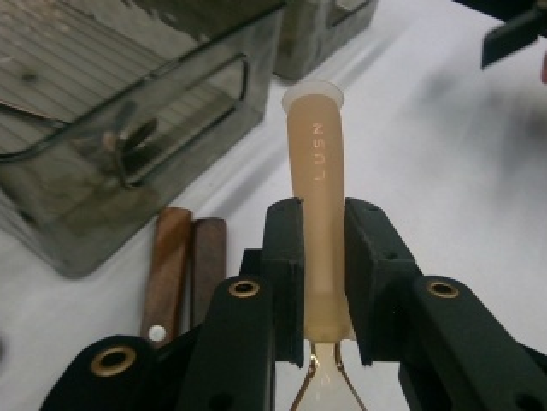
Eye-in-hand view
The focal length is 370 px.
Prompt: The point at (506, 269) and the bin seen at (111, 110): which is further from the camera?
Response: point at (506, 269)

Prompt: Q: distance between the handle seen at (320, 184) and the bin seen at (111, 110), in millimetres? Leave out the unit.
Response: 77

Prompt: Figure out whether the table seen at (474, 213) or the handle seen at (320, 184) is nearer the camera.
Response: handle

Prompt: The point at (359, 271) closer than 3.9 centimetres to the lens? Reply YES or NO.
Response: NO

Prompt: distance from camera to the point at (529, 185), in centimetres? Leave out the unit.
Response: 24.8

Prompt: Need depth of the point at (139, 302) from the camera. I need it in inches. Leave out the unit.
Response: 6.4

